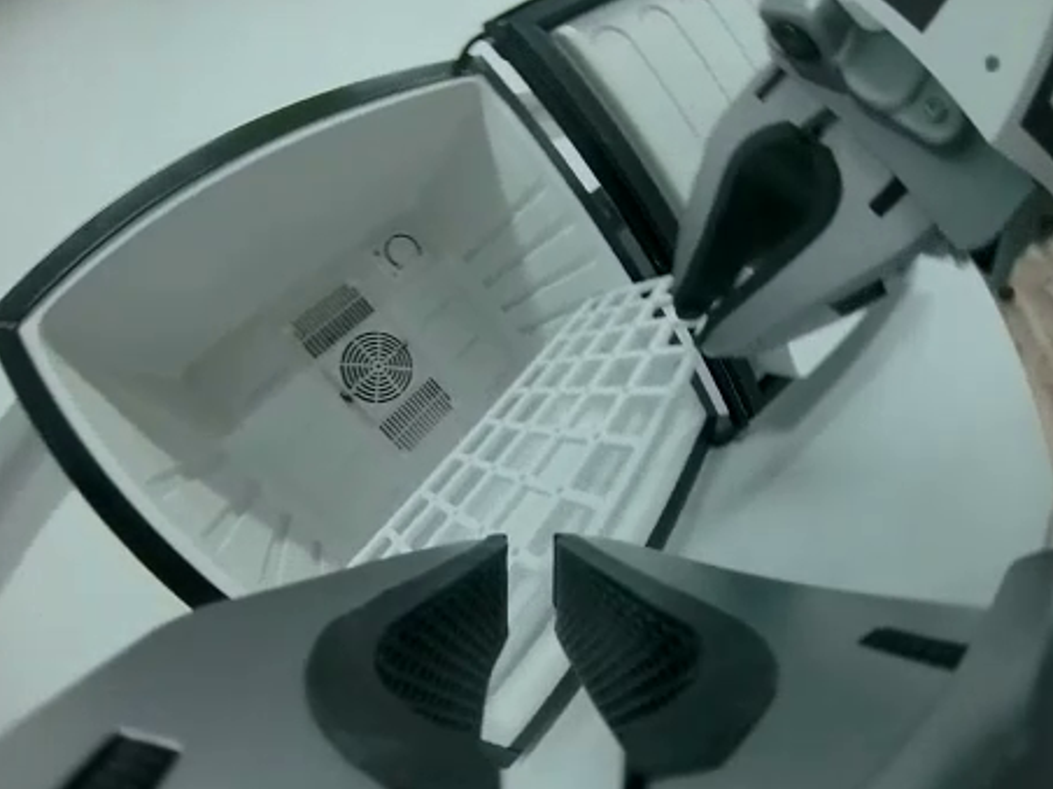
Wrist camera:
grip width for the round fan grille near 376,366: 3 inches
